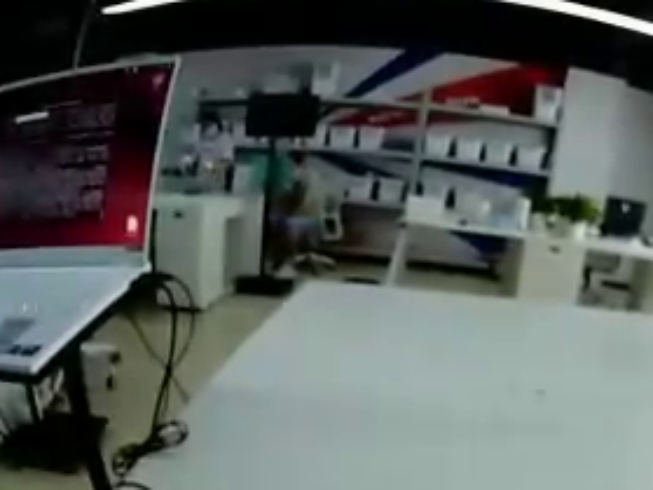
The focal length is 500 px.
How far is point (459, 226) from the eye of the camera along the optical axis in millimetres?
2825

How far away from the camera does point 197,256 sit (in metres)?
3.626

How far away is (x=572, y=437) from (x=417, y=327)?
45.8 centimetres

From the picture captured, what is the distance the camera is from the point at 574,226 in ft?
10.404

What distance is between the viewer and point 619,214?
3329 millimetres

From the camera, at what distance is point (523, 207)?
10.547ft

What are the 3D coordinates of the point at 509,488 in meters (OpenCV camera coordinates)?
(0.176, 0.248, 0.435)

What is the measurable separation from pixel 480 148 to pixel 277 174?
89.21 inches

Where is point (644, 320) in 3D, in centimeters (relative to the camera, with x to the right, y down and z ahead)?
(80.5, 17.4, 106.8)

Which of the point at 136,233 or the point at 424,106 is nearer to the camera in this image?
the point at 136,233

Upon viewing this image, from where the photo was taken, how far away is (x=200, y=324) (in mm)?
3545

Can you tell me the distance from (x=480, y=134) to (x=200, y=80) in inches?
133.50

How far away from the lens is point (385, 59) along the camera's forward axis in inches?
210.96

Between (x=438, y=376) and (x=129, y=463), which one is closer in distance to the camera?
(x=129, y=463)

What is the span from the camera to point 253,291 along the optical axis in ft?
13.859

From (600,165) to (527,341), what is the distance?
15.865ft

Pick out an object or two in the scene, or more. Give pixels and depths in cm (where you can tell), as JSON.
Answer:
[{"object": "red screen", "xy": [69, 153]}, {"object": "table", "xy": [396, 411], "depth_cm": 61.3}]

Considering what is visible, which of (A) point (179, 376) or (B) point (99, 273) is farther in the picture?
(A) point (179, 376)
